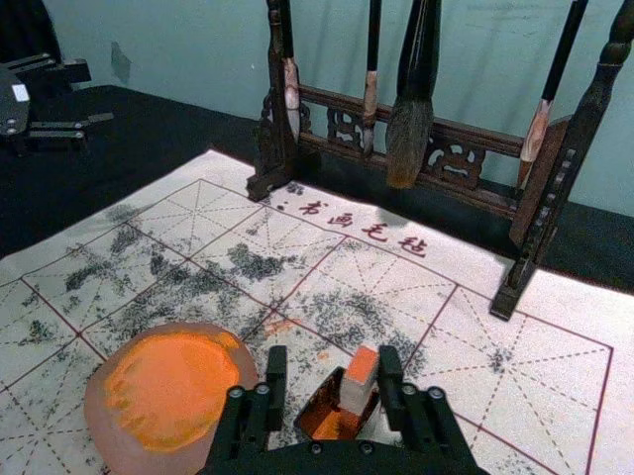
Relative to the camera, the small dark box seen at (316, 407) sits at a depth of 19 cm.
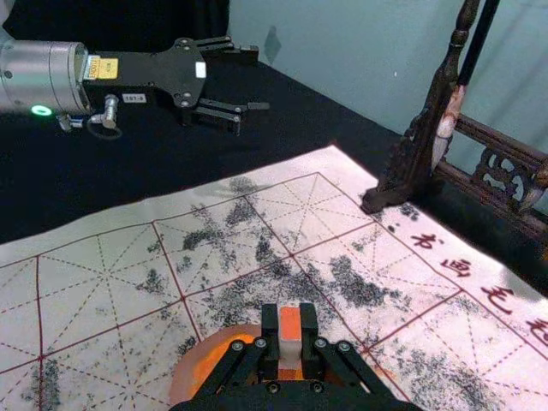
Relative to the camera, the dish seen at (186, 367) sits at a depth of 21 cm.
